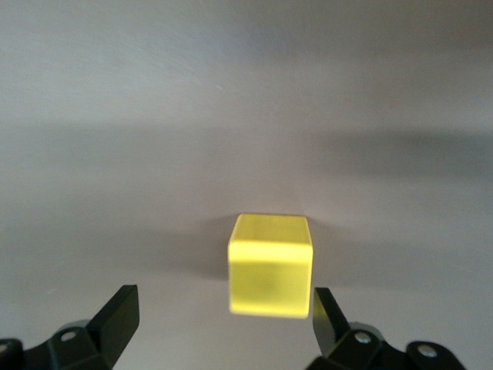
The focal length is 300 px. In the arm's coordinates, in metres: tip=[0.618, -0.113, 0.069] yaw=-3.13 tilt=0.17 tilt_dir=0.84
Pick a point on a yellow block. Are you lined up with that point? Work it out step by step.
Yellow block: at (269, 248)
Where the gripper would land: (234, 274)
Gap right in the image: about 0.021 m
Gap up in the image: about 0.018 m
Image right, in the arm's axes = (cos(yaw), sin(yaw)) = (cos(-3.13), sin(-3.13)) = (-1.000, -0.012)
Image up, in the arm's axes = (-sin(yaw), cos(yaw)) = (0.012, -1.000)
Move = gap right * image right + gap up * image up = 0.021 * (-1.000, -0.012) + 0.018 * (0.012, -1.000) = (-0.021, -0.018) m
Target = tip + move = (0.618, -0.113) + (-0.021, -0.018) = (0.597, -0.131) m
Distance to move = sqrt((-0.021)^2 + (-0.018)^2) = 0.028 m
Lined up (within 0.02 m)? 0.028 >= 0.02, so no
